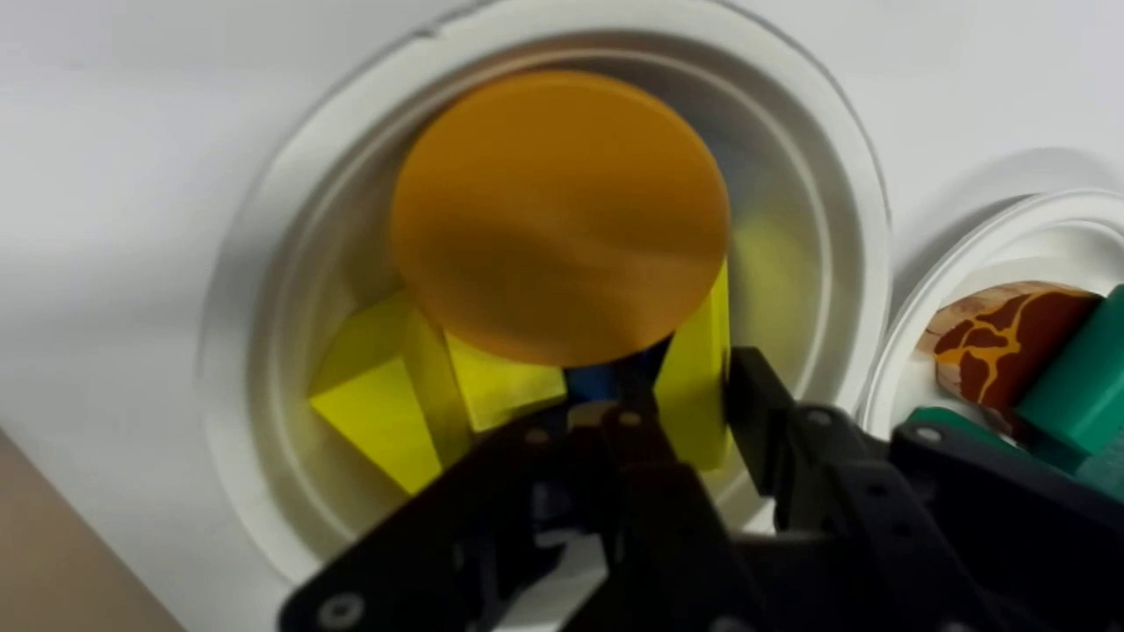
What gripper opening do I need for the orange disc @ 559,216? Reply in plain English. The orange disc @ 559,216 measures 7.1 cm across.
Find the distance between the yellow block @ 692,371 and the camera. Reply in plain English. The yellow block @ 692,371 is at a depth of 16.1 cm.
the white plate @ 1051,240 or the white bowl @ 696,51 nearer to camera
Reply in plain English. Between the white bowl @ 696,51 and the white plate @ 1051,240, the nearer to the camera turns out to be the white bowl.
